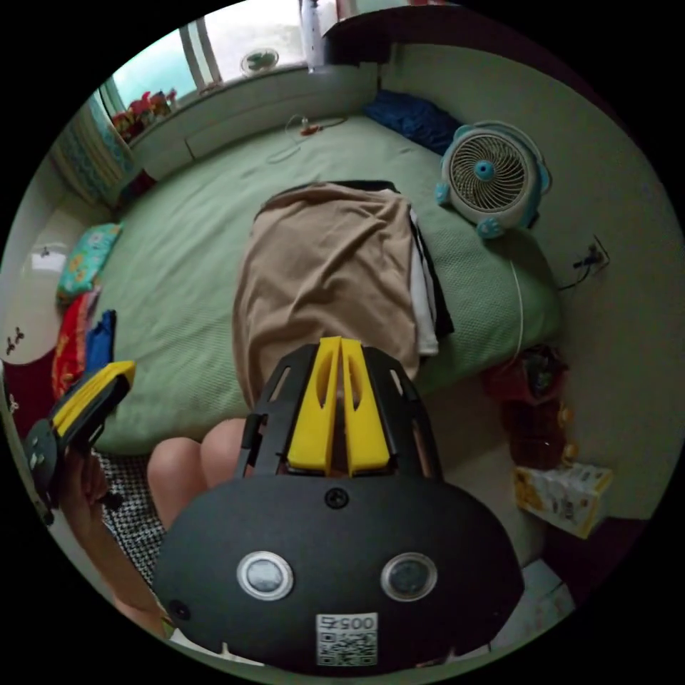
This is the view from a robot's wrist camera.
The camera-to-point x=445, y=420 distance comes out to 861 mm.
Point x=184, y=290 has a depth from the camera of 450 mm.
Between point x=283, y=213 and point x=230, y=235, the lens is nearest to point x=283, y=213.
